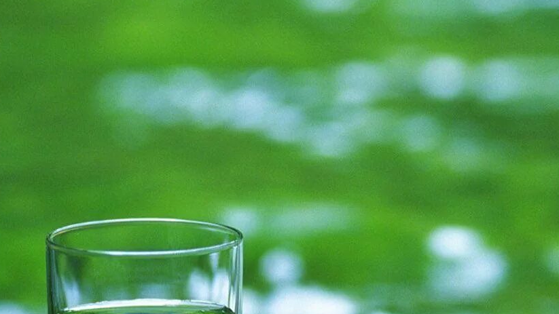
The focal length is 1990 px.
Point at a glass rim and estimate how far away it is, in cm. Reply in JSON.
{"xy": [145, 253], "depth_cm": 64.2}
